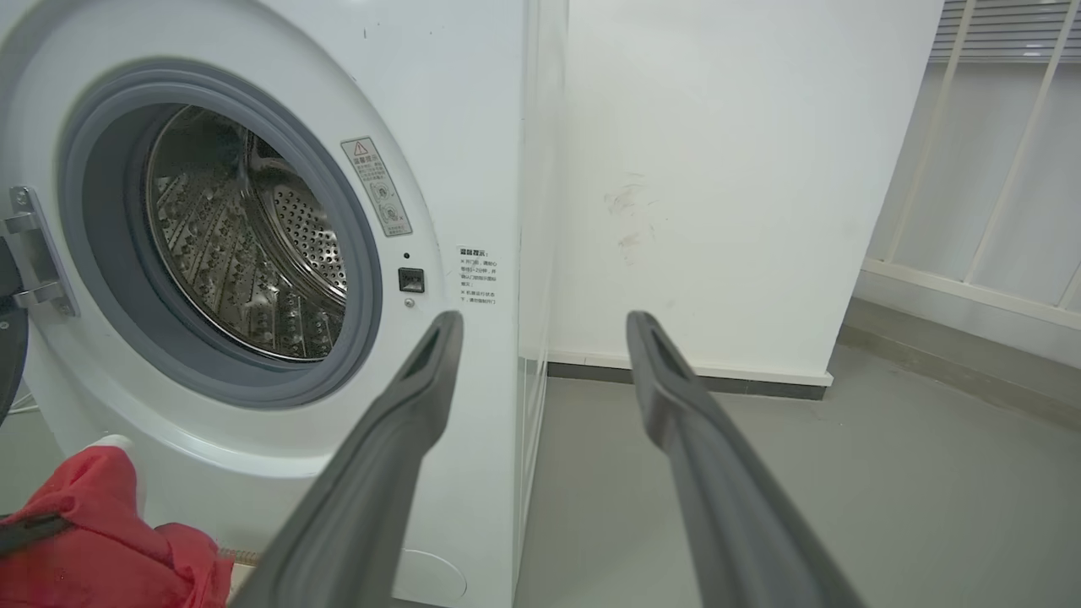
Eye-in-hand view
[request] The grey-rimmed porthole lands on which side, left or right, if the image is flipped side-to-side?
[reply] Right.
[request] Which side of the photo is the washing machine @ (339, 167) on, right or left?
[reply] Left.
